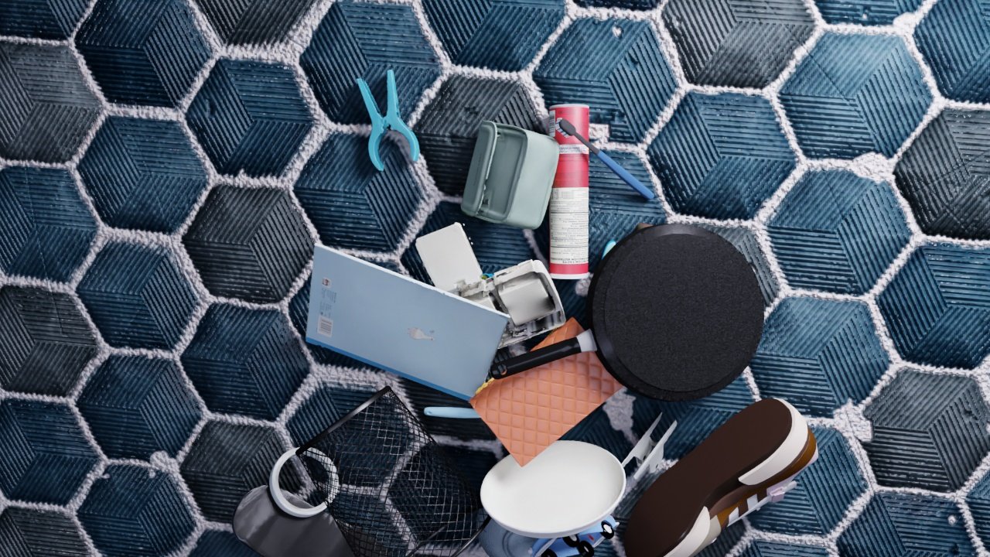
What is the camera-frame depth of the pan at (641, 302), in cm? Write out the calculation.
Edges: (492, 364), (748, 364)
Physical size across the line of sight ≈ 31.6 cm
Apparent size = 748 - 492 = 256 px
Focal length ≈ 710 px
Distance = focal length * physical size / apparent size = 710 * 31.6 / 256 = 87.6 cm
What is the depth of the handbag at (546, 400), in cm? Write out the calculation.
Edges: (493, 433), (596, 354)
Physical size across the line of sight ≈ 16.9 cm
Apparent size = sqrt((596 - 493)^2 + (433 - 354)^2) = 130 px
Distance = focal length * physical size / apparent size = 710 * 16.9 / 130 = 92.3 cm
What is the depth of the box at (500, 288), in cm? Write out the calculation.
Edges: (442, 228), (549, 331)
Physical size across the line of sight ≈ 18.6 cm
Apparent size = sqrt((549 - 442)^2 + (331 - 228)^2) = 149 px
Distance = focal length * physical size / apparent size = 710 * 18.6 / 149 = 88.6 cm
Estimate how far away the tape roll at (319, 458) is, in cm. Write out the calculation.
Edges: (268, 483), (339, 483)
Physical size across the line of sight ≈ 9.6 cm
Apparent size = 339 - 268 = 71 px
Distance = focal length * physical size / apparent size = 710 * 9.6 / 71 = 96.0 cm
